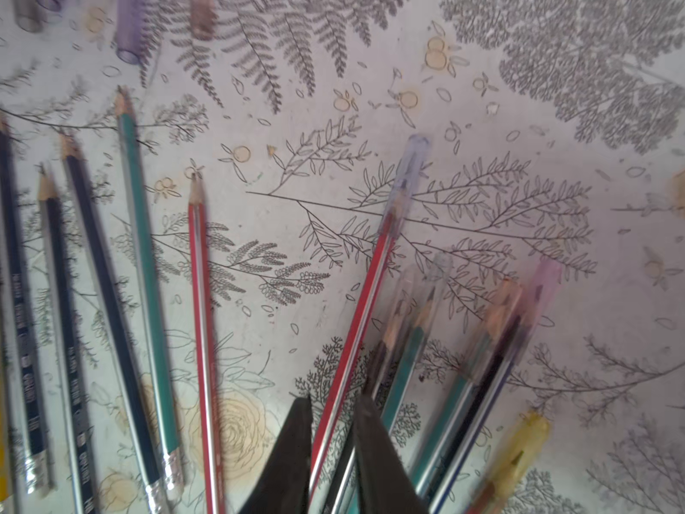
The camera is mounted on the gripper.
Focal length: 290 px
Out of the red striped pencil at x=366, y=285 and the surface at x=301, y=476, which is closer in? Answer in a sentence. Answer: The surface at x=301, y=476 is the nearer one.
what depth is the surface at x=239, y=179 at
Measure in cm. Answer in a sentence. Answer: The surface at x=239, y=179 sits about 14.3 cm away.
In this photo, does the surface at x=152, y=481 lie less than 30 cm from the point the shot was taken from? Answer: yes
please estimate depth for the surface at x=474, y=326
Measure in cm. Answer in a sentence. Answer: That's 14.0 cm.
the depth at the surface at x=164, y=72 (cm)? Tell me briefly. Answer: Roughly 14.7 cm.
